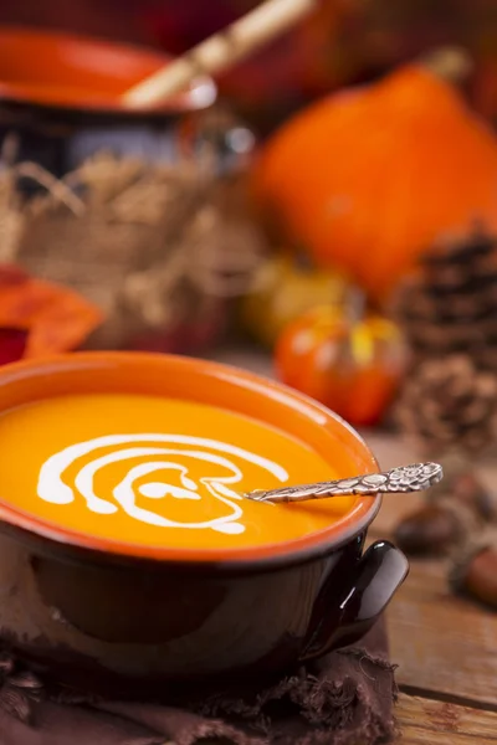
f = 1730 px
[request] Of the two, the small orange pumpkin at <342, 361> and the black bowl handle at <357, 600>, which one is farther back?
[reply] small orange pumpkin
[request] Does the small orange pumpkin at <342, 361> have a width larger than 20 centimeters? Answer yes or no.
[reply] No.
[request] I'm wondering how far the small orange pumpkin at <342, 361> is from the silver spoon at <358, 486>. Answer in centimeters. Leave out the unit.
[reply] 30.3
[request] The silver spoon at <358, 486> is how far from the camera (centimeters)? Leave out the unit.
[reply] 57.6
